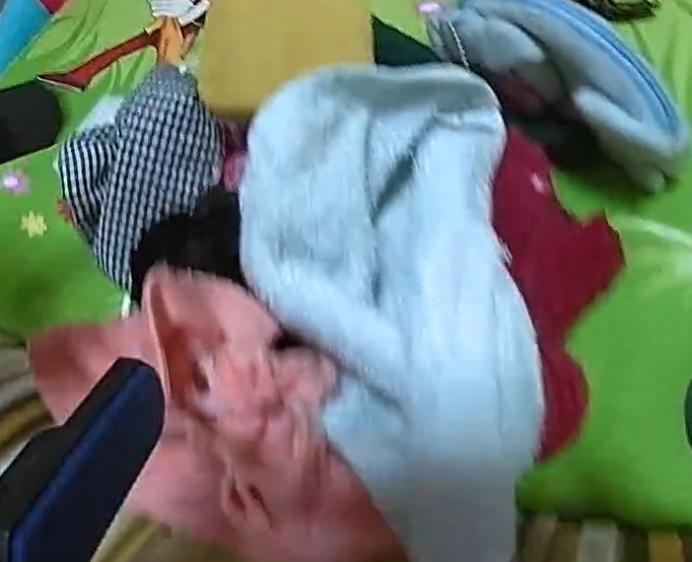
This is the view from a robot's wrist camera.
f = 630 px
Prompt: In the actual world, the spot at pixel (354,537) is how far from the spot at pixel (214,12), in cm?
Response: 19.7 centimetres

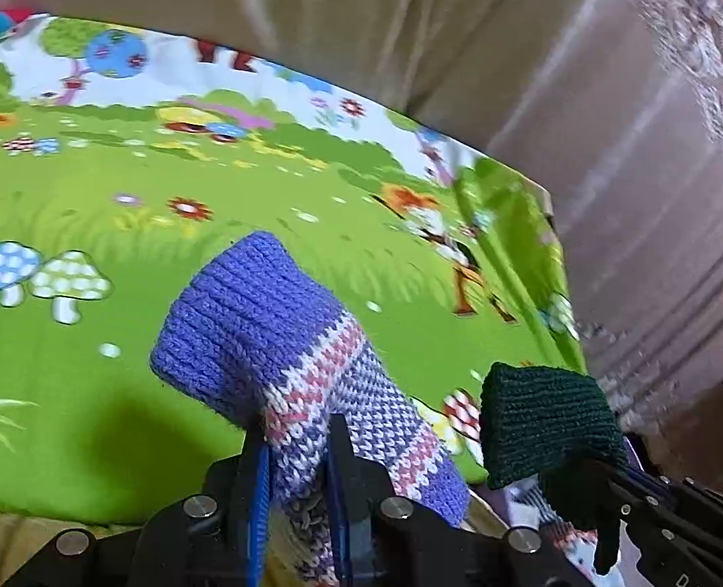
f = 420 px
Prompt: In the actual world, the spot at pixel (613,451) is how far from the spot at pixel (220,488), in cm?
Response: 18.5 centimetres

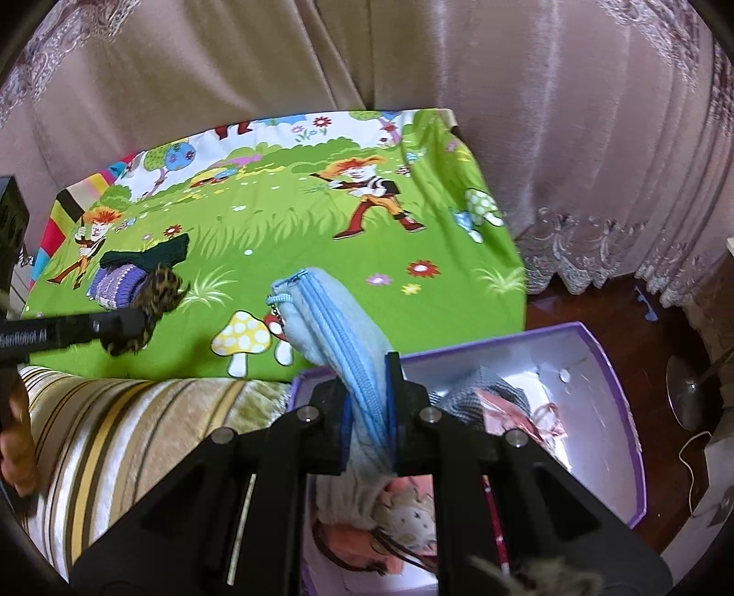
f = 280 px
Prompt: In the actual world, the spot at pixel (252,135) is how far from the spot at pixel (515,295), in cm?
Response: 67.0 centimetres

